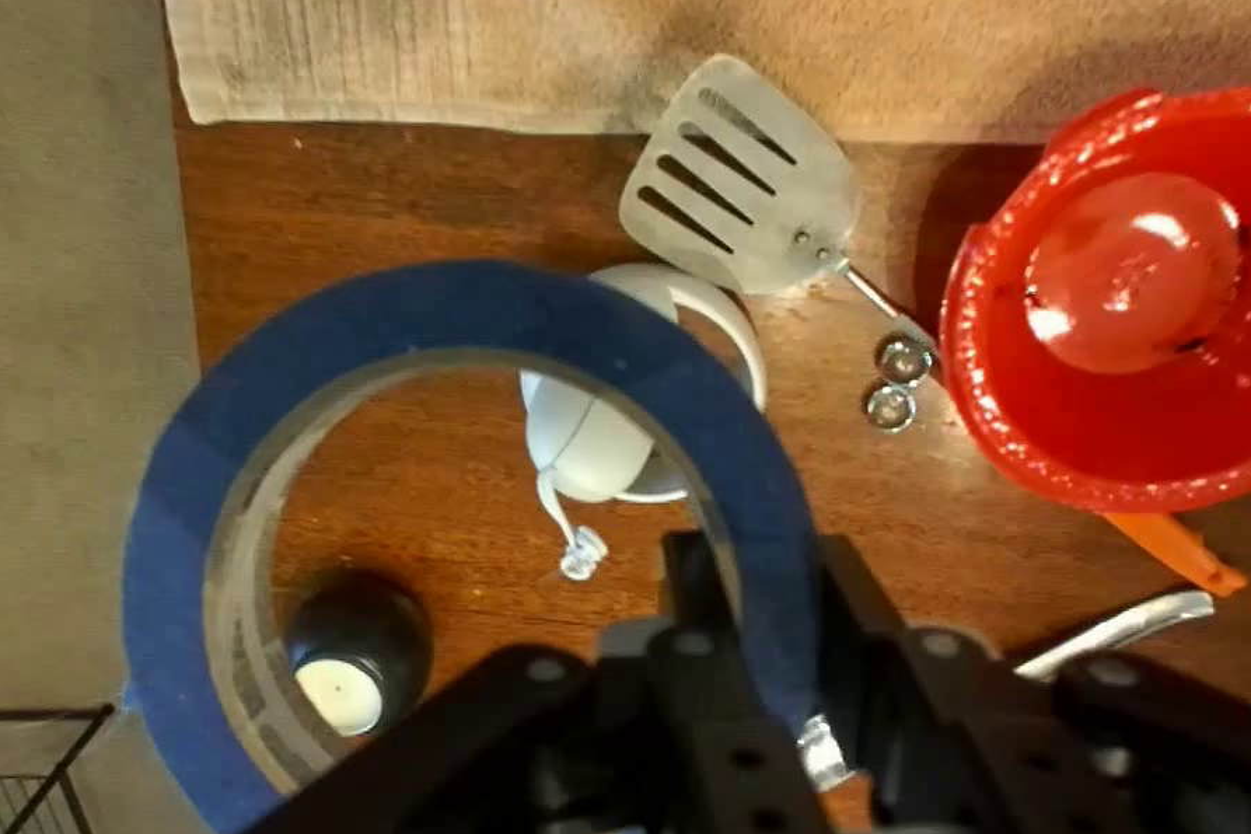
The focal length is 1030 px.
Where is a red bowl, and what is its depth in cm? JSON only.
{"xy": [1170, 436], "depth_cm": 37.5}
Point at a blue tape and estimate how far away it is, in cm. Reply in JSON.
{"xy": [441, 313], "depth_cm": 15.2}
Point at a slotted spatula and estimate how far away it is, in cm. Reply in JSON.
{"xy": [741, 191], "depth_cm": 36.2}
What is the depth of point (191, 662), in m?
0.16
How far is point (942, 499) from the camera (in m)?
0.43
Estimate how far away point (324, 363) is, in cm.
15.3
